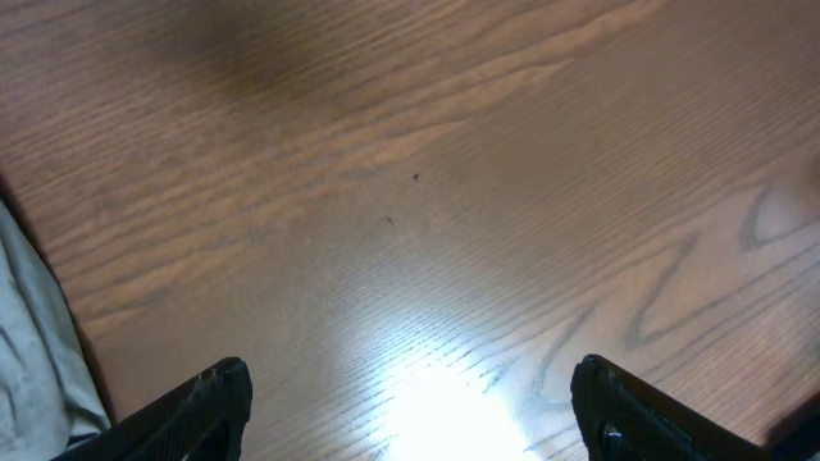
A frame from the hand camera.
### how about the cloth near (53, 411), up or down from the gripper's centerline in the gripper cam?
down

### Which side of the fingers is the cloth on, and how far over in centimetres?
21.1 to the left

### In gripper-forward terms, how far away is the cloth from the tips in centimetres? Just the number.
10.0

